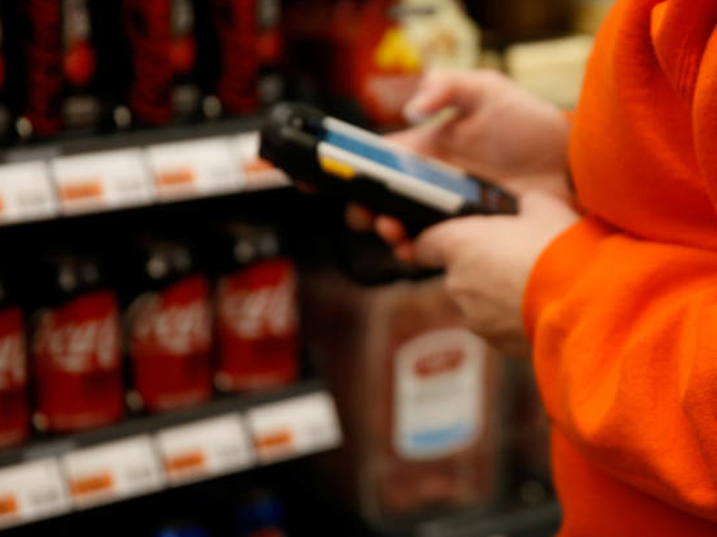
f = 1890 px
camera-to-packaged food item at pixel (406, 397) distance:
1.7 meters
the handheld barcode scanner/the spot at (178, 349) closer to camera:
The handheld barcode scanner
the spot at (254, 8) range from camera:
1.5 meters
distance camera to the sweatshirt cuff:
1.1 meters
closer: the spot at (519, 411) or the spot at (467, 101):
The spot at (467, 101)
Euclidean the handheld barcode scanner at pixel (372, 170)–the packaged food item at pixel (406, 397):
0.5 meters
